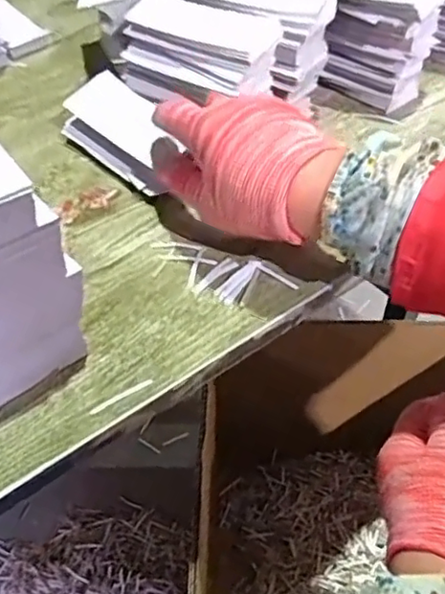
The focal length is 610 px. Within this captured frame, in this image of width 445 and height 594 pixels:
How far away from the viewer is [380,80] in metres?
0.530

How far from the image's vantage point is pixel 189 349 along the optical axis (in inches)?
14.46

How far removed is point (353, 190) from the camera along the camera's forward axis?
1.083 feet

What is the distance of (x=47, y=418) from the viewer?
336 millimetres

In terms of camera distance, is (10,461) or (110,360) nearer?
(10,461)

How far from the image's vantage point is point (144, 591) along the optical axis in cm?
70.2

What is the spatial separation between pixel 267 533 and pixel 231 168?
1.616 ft

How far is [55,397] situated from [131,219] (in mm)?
159

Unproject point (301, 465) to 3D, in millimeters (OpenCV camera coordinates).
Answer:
(103, 220, 777)

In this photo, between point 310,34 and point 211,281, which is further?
point 310,34

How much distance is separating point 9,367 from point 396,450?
23.5 centimetres

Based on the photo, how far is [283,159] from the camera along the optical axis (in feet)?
1.180

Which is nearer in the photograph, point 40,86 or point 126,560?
point 40,86

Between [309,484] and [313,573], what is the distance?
0.126 metres

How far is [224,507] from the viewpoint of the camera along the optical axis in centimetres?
78.9

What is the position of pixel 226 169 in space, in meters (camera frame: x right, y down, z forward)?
(0.002, -0.071, 0.365)

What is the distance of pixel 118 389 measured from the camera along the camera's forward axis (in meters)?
0.350

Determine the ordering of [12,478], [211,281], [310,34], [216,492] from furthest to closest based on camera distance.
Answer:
[216,492]
[310,34]
[211,281]
[12,478]

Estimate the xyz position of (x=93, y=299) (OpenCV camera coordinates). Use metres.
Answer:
(-0.084, 0.003, 0.400)

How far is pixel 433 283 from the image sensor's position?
33.9cm

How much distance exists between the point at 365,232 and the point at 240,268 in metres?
0.103

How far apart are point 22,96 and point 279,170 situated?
1.088 ft

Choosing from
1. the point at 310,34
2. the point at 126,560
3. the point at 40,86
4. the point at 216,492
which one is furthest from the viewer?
the point at 216,492
